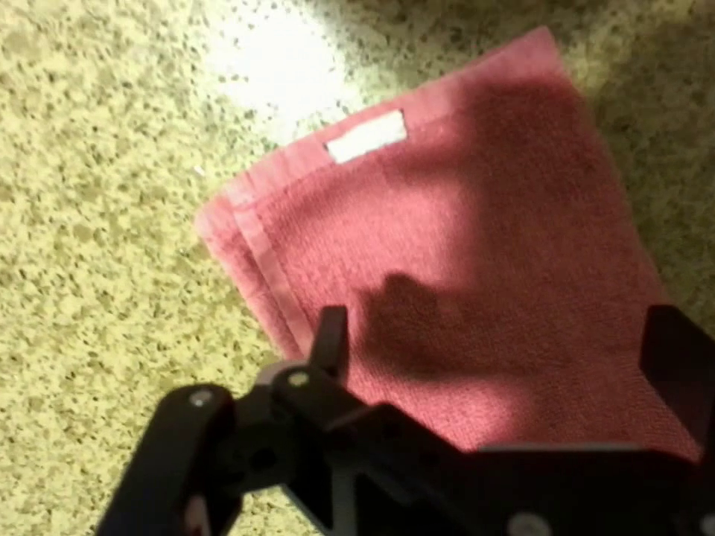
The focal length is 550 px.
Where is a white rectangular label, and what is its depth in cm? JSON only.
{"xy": [368, 137], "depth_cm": 20.2}
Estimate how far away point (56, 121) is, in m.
0.211
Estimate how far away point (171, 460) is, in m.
0.090
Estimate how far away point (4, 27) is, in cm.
20.2
